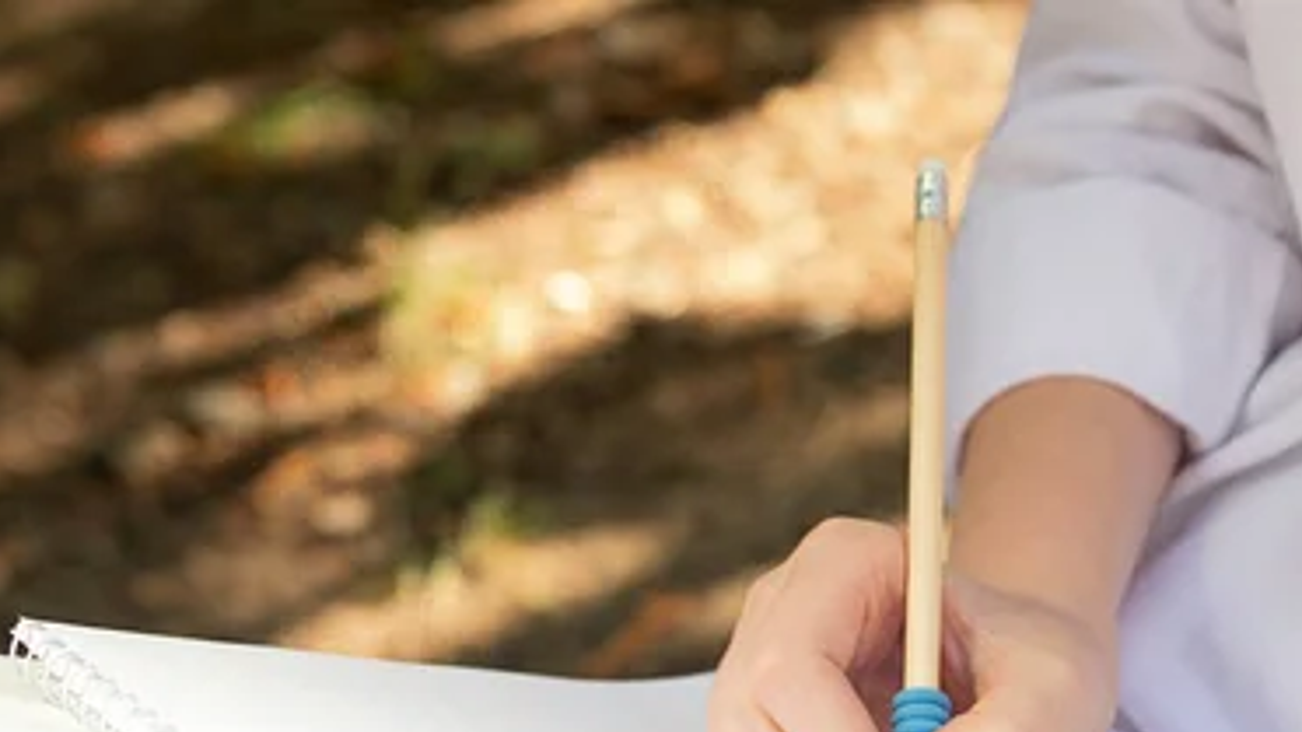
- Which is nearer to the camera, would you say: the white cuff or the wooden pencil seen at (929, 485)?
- the wooden pencil
